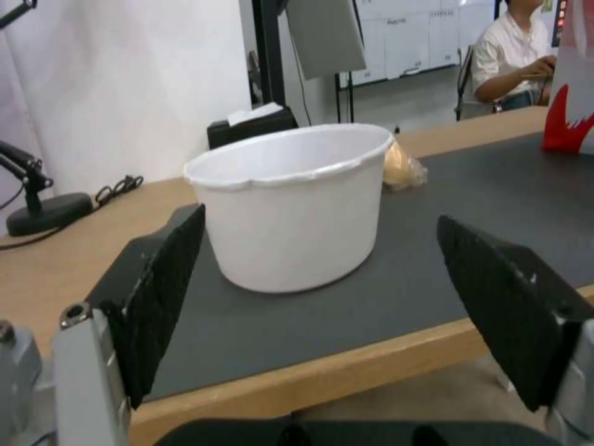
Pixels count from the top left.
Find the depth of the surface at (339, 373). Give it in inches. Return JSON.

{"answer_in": 9.1}

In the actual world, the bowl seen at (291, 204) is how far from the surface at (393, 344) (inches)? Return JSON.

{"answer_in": 4.6}

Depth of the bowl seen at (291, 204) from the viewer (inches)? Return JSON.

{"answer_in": 10.1}

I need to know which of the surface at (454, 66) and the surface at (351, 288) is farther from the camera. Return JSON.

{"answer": "surface at (454, 66)"}

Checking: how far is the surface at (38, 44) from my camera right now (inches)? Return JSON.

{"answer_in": 27.4}

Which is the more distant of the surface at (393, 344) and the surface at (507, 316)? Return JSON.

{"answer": "surface at (393, 344)"}

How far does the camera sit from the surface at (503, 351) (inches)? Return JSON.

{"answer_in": 3.5}

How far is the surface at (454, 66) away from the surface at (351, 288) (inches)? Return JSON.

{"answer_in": 131.7}

